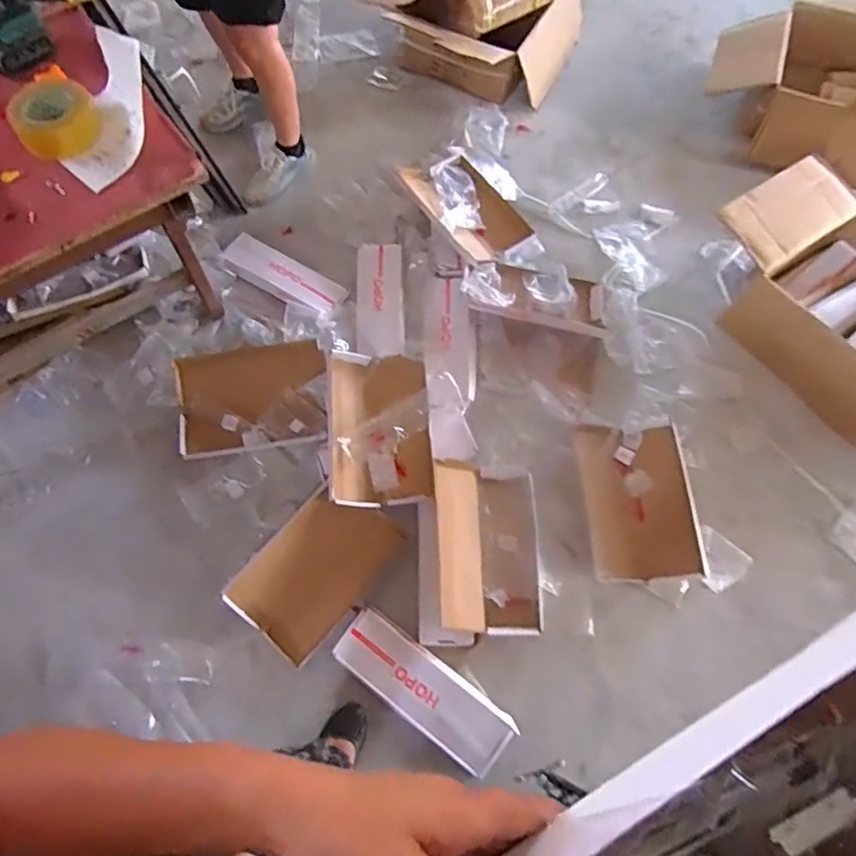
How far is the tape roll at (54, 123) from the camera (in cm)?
94.7
